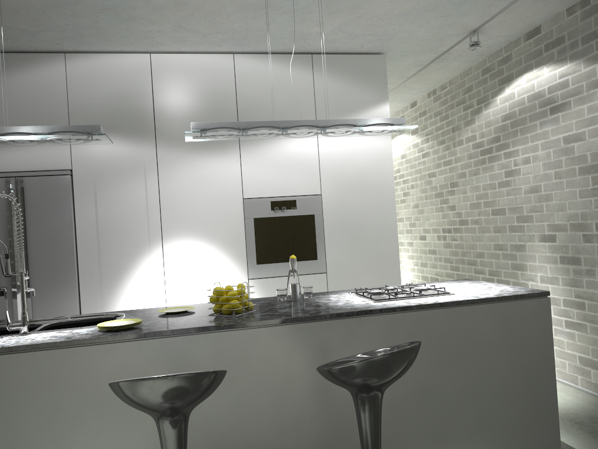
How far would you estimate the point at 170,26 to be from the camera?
3.88 metres

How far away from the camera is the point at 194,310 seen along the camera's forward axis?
123 inches

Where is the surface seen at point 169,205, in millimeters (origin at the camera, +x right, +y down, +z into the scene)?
(-1089, -160, 4359)

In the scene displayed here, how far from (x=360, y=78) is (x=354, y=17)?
2.77 ft

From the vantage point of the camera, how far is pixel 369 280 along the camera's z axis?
4699 millimetres

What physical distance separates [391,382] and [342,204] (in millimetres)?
2689

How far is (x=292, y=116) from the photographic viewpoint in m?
4.59

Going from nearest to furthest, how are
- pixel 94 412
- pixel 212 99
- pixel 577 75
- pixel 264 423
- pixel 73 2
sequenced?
pixel 94 412
pixel 264 423
pixel 73 2
pixel 577 75
pixel 212 99

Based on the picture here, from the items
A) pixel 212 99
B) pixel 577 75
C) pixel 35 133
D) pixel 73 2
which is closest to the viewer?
pixel 35 133

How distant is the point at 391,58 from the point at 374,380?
3709 mm

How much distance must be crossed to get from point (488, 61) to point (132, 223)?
3.69 m

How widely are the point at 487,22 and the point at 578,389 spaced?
3.04 m

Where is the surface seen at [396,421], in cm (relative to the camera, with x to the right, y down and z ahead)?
(51, 103, 272)

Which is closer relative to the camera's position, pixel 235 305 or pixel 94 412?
pixel 94 412

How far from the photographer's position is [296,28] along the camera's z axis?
409cm

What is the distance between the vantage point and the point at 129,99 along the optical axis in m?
4.31

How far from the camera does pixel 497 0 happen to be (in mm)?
3798

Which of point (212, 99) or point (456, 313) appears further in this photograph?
point (212, 99)

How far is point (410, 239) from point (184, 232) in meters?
3.75

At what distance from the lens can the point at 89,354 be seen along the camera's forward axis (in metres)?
2.42

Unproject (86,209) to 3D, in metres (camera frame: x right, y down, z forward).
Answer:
(-1.73, -0.13, 4.22)

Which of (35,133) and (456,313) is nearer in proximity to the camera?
(456,313)

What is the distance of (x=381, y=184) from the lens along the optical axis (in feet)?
15.6
